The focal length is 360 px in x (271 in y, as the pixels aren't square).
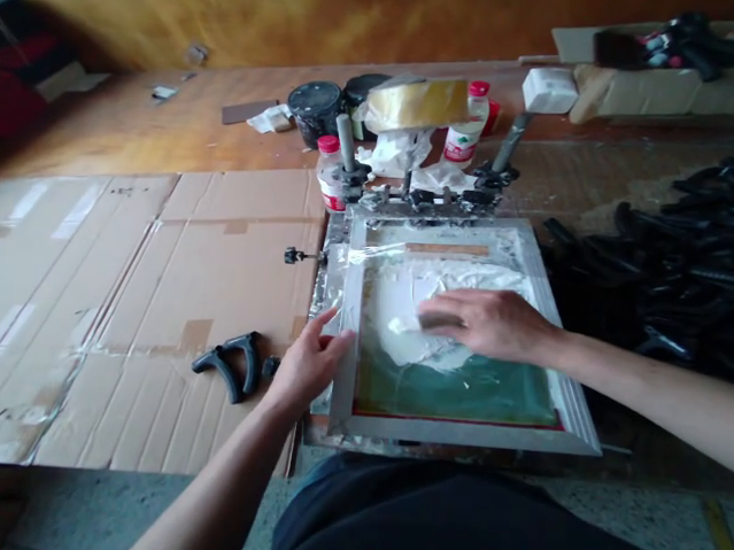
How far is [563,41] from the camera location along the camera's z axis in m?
0.700

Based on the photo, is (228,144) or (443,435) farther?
(228,144)

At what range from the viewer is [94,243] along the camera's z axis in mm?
697

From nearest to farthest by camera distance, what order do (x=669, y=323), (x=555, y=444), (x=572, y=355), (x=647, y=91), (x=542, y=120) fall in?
(x=572, y=355), (x=555, y=444), (x=669, y=323), (x=647, y=91), (x=542, y=120)

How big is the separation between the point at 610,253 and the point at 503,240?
18.1 centimetres

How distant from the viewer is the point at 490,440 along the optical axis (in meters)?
0.391

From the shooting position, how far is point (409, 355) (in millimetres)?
444

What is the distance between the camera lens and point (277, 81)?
1.051 meters

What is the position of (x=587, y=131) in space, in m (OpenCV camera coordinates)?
(0.534, -0.468, 0.844)

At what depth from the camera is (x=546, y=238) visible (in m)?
0.652

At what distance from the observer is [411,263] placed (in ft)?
1.624

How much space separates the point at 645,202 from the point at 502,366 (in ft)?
1.873

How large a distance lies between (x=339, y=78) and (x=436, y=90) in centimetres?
101.1

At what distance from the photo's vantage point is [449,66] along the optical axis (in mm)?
1026

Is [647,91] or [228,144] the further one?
[228,144]

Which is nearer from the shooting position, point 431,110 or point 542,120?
point 431,110

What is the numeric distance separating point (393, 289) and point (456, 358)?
12.9 cm

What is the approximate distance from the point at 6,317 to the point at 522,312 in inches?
32.81

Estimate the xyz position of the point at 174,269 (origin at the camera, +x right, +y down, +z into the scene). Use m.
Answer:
(-0.359, -0.017, 0.650)

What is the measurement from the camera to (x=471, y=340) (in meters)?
0.348

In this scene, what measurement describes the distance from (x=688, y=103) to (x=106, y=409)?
4.033ft

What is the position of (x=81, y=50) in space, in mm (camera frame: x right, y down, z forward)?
(-966, -1007, 1021)

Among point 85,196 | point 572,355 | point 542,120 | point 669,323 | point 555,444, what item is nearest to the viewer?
point 572,355
